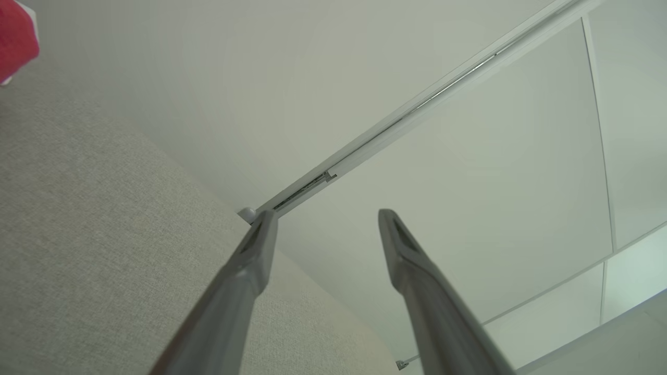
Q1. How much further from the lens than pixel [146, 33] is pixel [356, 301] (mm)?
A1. Depth difference is 485 millimetres.

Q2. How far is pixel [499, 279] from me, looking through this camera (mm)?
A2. Maybe 1059 millimetres.

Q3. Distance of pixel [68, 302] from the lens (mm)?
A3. About 163 millimetres from the camera.

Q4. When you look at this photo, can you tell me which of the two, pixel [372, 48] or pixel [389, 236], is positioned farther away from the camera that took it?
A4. Pixel [372, 48] lies farther out.

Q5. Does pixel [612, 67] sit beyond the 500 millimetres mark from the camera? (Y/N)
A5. Y.

